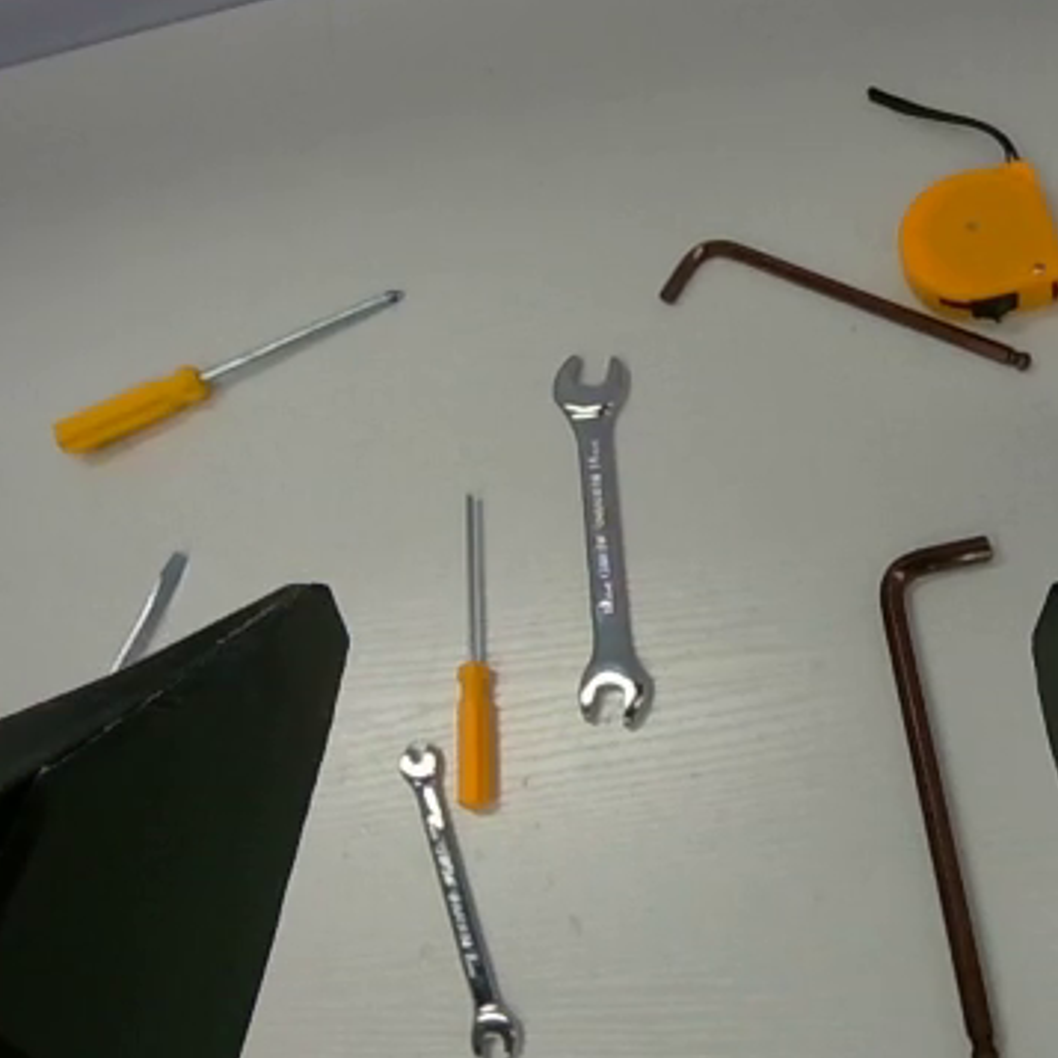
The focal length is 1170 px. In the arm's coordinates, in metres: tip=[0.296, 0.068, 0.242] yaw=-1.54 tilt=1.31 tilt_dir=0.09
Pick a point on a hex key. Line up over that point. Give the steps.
Hex key: at (949, 555)
Where the gripper would land: (883, 845)
Error right in the picture: about 0.030 m
Error up in the picture: about 0.092 m
Picture right, in the arm's axes = (cos(yaw), sin(yaw)) = (cos(-1.54), sin(-1.54)) = (0.031, -1.000)
Picture up, in the arm's axes = (-sin(yaw), cos(yaw)) = (1.000, 0.031)
Move = error right * picture right + error up * picture up = 0.030 * (0.031, -1.000) + 0.092 * (1.000, 0.031) = (0.093, -0.027) m
Goal = tip + move = (0.296, 0.068) + (0.093, -0.027) = (0.389, 0.041) m
Length of the move = sqrt(0.093^2 + (-0.027)^2) = 0.097 m
Lined up to begin with (within 0.02 m)? 0.097 >= 0.02, so no
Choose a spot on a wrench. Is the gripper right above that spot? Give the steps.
Wrench: at (614, 668)
Where the gripper would land: (883, 845)
Error right in the picture: about -0.087 m
Error up in the picture: about 0.062 m
Picture right, in the arm's axes = (cos(yaw), sin(yaw)) = (cos(-1.54), sin(-1.54)) = (0.031, -1.000)
Picture up, in the arm's axes = (-sin(yaw), cos(yaw)) = (1.000, 0.031)
Move = error right * picture right + error up * picture up = -0.087 * (0.031, -1.000) + 0.062 * (1.000, 0.031) = (0.059, 0.089) m
Goal = tip + move = (0.296, 0.068) + (0.059, 0.089) = (0.355, 0.157) m
Length of the move = sqrt(0.059^2 + 0.089^2) = 0.107 m
Lined up (within 0.02 m)? 0.107 >= 0.02, so no
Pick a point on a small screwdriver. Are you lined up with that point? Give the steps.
Small screwdriver: at (152, 401)
Where the gripper would land: (883, 845)
Error right in the picture: about -0.295 m
Error up in the picture: about 0.188 m
Picture right, in the arm's axes = (cos(yaw), sin(yaw)) = (cos(-1.54), sin(-1.54)) = (0.031, -1.000)
Picture up, in the arm's axes = (-sin(yaw), cos(yaw)) = (1.000, 0.031)
Move = error right * picture right + error up * picture up = -0.295 * (0.031, -1.000) + 0.188 * (1.000, 0.031) = (0.179, 0.301) m
Goal = tip + move = (0.296, 0.068) + (0.179, 0.301) = (0.475, 0.369) m
Length of the move = sqrt(0.179^2 + 0.301^2) = 0.350 m
Lined up (within 0.02 m)? 0.350 >= 0.02, so no
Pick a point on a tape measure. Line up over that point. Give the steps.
Tape measure: at (982, 259)
Where the gripper would land: (883, 845)
Error right in the picture: about 0.052 m
Error up in the picture: about 0.197 m
Picture right, in the arm's axes = (cos(yaw), sin(yaw)) = (cos(-1.54), sin(-1.54)) = (0.031, -1.000)
Picture up, in the arm's axes = (-sin(yaw), cos(yaw)) = (1.000, 0.031)
Move = error right * picture right + error up * picture up = 0.052 * (0.031, -1.000) + 0.197 * (1.000, 0.031) = (0.199, -0.046) m
Goal = tip + move = (0.296, 0.068) + (0.199, -0.046) = (0.495, 0.022) m
Length of the move = sqrt(0.199^2 + (-0.046)^2) = 0.204 m
Lined up to begin with (within 0.02 m)? 0.204 >= 0.02, so no
